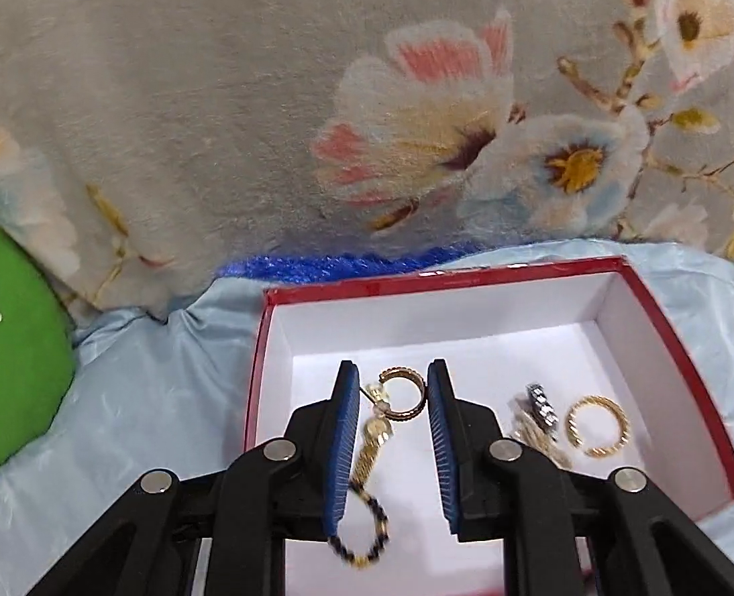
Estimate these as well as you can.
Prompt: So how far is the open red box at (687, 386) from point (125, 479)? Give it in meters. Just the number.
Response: 0.479

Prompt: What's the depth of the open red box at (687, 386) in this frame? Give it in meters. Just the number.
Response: 0.247

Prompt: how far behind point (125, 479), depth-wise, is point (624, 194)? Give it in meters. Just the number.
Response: 0.104

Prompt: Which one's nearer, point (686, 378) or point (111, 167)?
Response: point (686, 378)

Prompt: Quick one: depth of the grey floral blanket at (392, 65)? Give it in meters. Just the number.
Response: 0.282

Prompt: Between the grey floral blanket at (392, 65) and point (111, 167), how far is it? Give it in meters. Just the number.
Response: 0.265

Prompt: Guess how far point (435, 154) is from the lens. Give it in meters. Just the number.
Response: 0.352

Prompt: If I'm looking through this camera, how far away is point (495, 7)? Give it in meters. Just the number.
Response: 0.244

